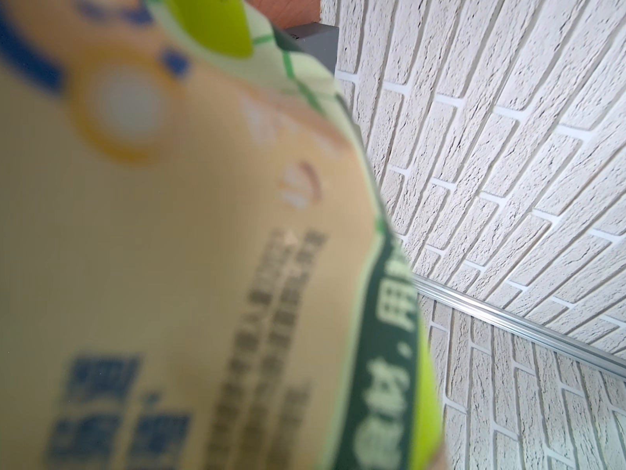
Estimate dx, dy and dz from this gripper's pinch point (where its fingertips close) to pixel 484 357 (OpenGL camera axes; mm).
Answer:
(408, -224, -525)

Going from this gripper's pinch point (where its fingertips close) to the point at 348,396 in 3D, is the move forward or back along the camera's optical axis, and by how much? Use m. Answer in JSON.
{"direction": "back", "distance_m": 0.038}

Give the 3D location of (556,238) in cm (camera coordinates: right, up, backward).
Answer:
(47.1, -0.6, -49.0)

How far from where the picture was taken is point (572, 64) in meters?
0.345

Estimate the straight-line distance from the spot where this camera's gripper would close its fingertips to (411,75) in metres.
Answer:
0.479

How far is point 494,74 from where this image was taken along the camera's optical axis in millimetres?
385

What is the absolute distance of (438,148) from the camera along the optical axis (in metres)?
0.483

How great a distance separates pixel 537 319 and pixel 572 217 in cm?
28.6

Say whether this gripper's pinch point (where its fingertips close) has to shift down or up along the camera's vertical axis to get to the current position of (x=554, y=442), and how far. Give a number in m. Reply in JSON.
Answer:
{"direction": "down", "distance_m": 0.339}

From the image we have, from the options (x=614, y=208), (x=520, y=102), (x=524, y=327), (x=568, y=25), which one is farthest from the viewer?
(x=524, y=327)

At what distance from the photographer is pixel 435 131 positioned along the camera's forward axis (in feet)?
1.534

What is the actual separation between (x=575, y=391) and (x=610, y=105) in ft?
1.884

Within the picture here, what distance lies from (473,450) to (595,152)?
1.764ft

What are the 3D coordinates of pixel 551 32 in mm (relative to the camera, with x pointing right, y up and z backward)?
(319, 252, -335)

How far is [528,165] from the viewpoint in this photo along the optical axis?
17.20 inches

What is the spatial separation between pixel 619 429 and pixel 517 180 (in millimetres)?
550

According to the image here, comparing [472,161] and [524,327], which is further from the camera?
[524,327]

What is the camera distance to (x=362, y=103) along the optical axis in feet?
1.614

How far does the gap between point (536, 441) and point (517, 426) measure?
36mm

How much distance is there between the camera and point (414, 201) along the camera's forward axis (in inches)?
22.34

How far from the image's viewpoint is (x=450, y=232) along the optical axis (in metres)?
0.576

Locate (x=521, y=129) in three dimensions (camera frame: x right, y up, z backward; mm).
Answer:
(339, 160, -412)

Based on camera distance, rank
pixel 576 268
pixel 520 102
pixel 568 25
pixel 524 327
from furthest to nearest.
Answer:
pixel 524 327 > pixel 576 268 > pixel 520 102 > pixel 568 25

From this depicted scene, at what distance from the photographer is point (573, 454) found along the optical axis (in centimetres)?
50.5

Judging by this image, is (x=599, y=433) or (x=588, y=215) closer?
(x=588, y=215)

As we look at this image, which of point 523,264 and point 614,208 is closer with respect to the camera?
point 614,208

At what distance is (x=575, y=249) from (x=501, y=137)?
0.264m
